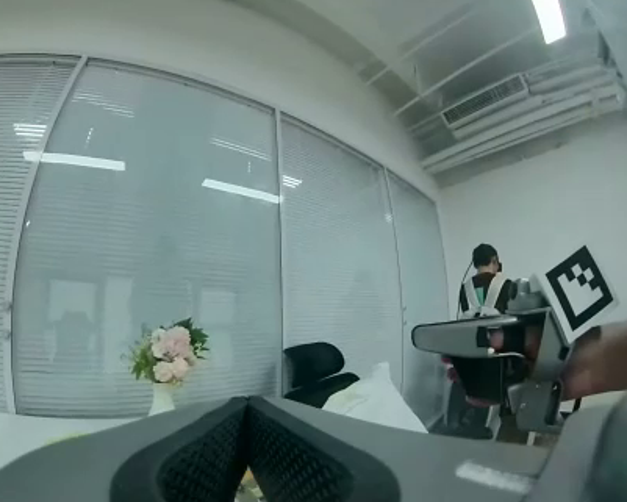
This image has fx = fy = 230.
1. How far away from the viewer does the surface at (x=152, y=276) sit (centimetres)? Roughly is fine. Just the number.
70
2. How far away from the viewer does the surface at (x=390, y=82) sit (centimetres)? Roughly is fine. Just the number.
244
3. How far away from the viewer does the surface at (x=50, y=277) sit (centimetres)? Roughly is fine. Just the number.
46
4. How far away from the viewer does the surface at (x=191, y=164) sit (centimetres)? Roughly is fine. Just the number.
90
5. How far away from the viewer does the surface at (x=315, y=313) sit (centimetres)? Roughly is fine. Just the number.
117
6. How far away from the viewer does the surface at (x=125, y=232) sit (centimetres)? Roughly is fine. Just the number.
67
